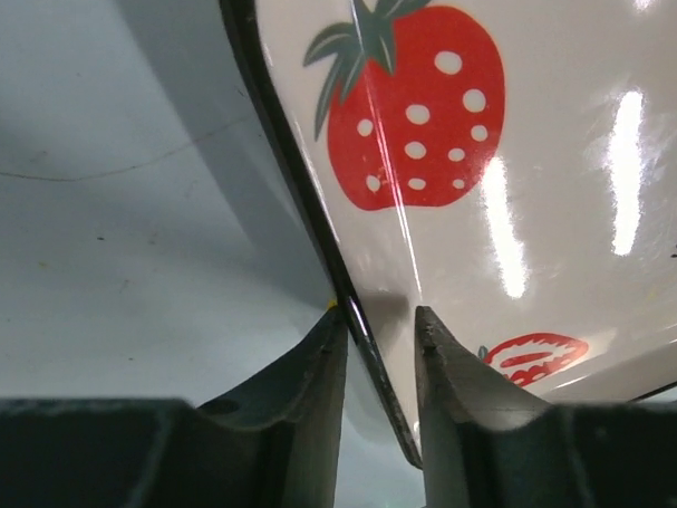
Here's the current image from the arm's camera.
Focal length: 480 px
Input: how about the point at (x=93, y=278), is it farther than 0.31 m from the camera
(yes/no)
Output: No
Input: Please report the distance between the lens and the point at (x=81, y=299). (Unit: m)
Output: 0.128
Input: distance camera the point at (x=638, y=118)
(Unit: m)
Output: 0.124
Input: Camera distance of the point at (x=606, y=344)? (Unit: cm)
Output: 20.8
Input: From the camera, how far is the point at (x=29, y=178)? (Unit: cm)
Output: 10.3
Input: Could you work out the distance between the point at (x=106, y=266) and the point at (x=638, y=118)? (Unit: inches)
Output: 5.7
